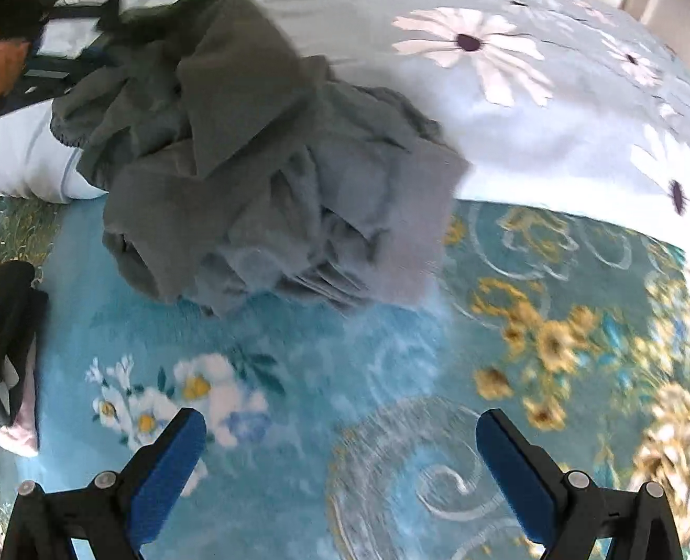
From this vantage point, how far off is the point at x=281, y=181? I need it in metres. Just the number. 0.192
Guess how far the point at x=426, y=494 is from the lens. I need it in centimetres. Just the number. 19.4
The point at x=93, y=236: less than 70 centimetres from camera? yes
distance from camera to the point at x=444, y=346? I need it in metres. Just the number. 0.234
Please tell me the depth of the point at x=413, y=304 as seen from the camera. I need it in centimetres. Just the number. 23.9
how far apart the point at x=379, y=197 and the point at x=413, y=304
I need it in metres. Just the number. 0.085
